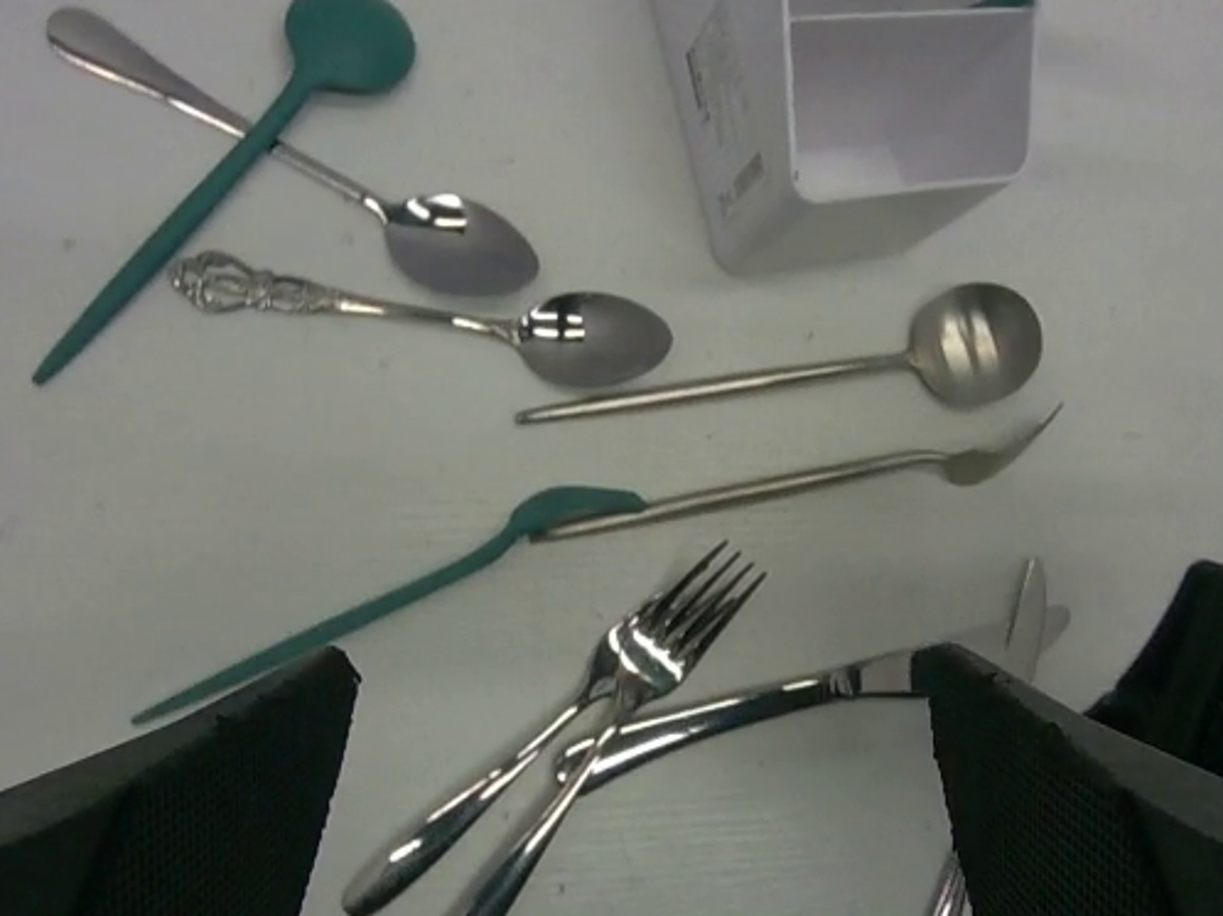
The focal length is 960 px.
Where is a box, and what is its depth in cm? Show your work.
Position in the image: (853, 104)
Opposite edges: (681, 119), (1030, 119)
Apparent span = 1030 - 681 = 349 px
Physical span ≈ 12.5 cm
Distance from the camera = focal length · physical span / apparent span = 960 · 12.5 / 349 = 34.4 cm
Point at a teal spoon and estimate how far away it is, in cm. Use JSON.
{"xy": [352, 42], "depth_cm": 32.4}
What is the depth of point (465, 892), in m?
0.319
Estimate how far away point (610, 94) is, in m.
0.362
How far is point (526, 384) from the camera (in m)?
0.341
